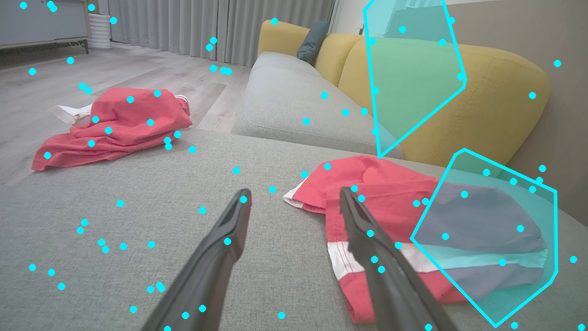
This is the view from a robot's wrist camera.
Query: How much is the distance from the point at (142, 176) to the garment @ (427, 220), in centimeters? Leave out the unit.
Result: 35.3
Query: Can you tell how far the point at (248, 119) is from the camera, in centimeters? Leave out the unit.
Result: 66.3
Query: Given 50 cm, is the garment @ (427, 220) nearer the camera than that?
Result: Yes.
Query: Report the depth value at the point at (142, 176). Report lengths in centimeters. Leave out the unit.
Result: 28.8
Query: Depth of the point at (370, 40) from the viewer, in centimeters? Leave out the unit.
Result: 131.8
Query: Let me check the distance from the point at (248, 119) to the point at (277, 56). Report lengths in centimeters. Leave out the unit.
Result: 179.7
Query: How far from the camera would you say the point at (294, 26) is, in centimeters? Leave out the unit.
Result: 254.0
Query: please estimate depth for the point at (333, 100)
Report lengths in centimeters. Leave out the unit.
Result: 94.0
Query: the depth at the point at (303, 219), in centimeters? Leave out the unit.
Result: 27.7
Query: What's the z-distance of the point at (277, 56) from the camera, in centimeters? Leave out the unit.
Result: 216.4
